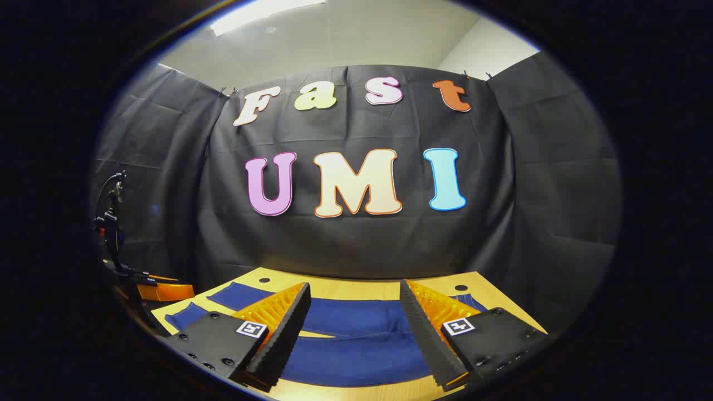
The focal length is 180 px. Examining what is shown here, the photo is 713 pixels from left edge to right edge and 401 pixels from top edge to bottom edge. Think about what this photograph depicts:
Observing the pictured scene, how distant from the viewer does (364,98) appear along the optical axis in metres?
0.796

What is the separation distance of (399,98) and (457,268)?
1026 millimetres

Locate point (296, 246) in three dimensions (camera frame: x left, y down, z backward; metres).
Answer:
(0.276, 0.215, -0.766)

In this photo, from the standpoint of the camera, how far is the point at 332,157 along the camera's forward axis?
2.514ft

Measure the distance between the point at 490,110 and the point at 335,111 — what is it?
2.990 ft

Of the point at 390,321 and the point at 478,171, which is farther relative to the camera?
the point at 478,171

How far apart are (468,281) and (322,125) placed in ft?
3.508

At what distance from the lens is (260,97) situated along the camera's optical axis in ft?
2.733

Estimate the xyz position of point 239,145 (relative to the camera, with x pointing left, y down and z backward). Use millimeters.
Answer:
(648, -373, -787)

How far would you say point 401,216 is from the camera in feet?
2.412

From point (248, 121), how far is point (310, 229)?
83.6cm

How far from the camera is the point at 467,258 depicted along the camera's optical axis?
719mm

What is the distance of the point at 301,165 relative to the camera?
30.47 inches

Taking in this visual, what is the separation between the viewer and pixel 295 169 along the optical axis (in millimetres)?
775

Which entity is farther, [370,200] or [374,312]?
[370,200]

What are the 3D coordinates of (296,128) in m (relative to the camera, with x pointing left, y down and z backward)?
(0.306, -0.430, -0.791)

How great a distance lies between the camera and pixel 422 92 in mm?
756

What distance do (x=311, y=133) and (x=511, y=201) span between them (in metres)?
1.101

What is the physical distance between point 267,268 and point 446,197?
941mm

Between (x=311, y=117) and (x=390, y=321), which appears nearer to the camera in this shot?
(x=390, y=321)

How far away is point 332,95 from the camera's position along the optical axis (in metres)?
0.806
